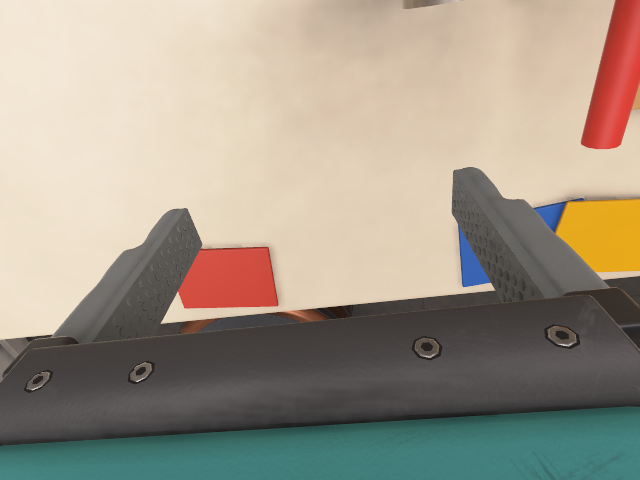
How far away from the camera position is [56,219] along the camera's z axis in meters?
0.43

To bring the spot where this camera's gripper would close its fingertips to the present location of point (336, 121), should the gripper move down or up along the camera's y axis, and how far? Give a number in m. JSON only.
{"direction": "up", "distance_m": 0.105}

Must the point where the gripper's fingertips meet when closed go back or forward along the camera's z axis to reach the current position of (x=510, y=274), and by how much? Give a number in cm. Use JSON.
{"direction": "back", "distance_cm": 5.5}

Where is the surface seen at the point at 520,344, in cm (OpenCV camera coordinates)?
(3.2, 1.6, 5.6)

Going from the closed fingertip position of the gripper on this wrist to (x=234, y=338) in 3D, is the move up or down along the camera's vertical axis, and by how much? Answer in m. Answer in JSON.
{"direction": "down", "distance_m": 0.032}

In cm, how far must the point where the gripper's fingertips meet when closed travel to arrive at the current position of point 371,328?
9.4

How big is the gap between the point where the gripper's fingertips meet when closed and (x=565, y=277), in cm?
9.3

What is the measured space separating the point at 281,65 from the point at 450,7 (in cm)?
15.1

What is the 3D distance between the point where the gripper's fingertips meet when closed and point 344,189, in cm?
24.7

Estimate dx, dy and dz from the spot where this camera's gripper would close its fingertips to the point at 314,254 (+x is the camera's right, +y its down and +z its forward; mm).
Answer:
(-6, 31, 292)

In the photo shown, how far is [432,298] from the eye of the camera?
1.56m

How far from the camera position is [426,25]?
30.5cm

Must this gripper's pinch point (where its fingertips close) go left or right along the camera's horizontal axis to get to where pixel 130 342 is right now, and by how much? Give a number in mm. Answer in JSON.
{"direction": "left", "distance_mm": 37}

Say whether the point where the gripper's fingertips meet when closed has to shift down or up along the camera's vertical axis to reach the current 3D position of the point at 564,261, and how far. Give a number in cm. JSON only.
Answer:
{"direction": "down", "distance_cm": 1.8}

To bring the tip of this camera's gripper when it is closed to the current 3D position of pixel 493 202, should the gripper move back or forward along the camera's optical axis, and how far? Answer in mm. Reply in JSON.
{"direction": "back", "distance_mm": 38}

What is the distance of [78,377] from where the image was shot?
0.07 metres

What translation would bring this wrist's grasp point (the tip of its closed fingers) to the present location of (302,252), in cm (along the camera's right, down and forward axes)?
(-2.1, 2.9, 29.1)

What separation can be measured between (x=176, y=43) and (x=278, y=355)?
34.4 centimetres

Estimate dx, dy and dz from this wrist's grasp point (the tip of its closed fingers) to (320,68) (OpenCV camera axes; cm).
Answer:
(0.1, -14.4, 17.4)

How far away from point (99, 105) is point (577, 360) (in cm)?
42.0
